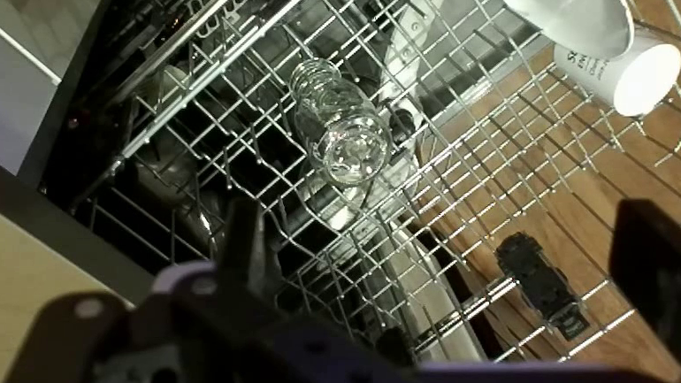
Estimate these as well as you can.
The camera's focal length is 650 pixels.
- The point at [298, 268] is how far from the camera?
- 82.1 centimetres.
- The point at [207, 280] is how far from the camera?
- 11.5 centimetres.
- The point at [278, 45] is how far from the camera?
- 69.1 centimetres.
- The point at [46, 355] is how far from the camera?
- 9.6 centimetres.
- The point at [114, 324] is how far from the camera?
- 10.4 centimetres.
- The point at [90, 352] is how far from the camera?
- 9.6 centimetres.
